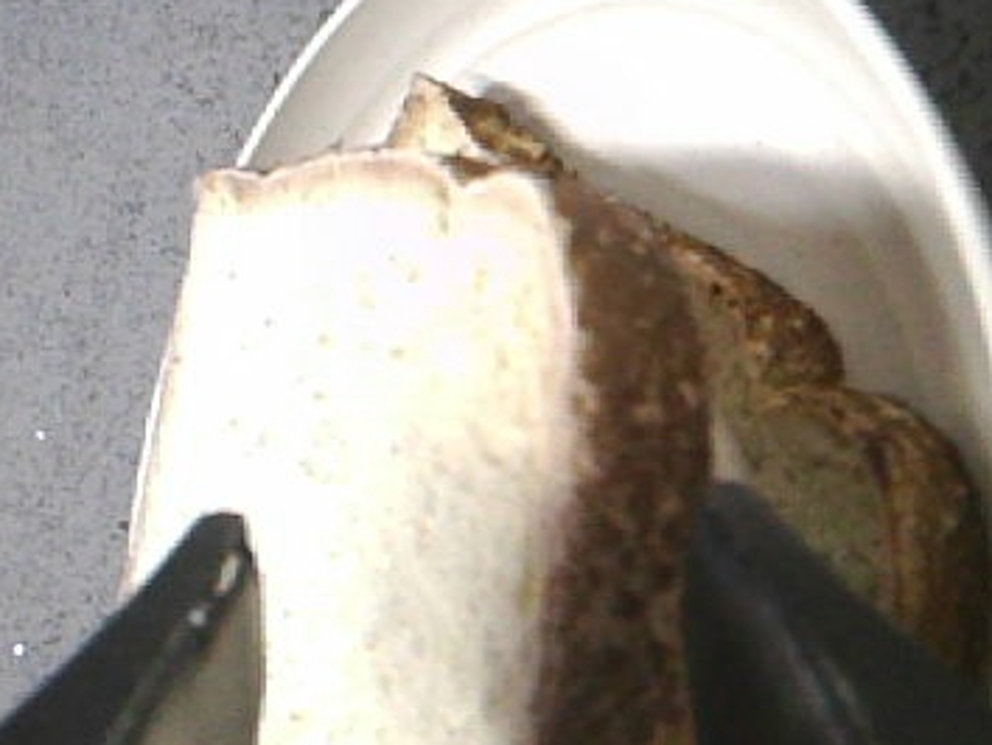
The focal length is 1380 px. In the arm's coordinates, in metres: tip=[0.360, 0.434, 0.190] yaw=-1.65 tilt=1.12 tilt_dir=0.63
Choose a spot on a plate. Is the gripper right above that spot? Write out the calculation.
Plate: at (710, 71)
Going straight down, the gripper lands at: (938, 644)
Offset right in the image: about -0.027 m
Offset up in the image: about 0.084 m
Image right, in the arm's axes = (cos(yaw), sin(yaw)) = (cos(-1.65), sin(-1.65)) = (-0.079, -0.997)
Image up, in the arm's axes = (-sin(yaw), cos(yaw)) = (0.997, -0.079)
Move = offset right * image right + offset up * image up = -0.027 * (-0.079, -0.997) + 0.084 * (0.997, -0.079) = (0.086, 0.020) m
New position = tip + move = (0.360, 0.434) + (0.086, 0.020) = (0.446, 0.454) m
Length of the move = sqrt(0.086^2 + 0.020^2) = 0.088 m
Lined up (within 0.02 m)? 0.088 >= 0.02, so no
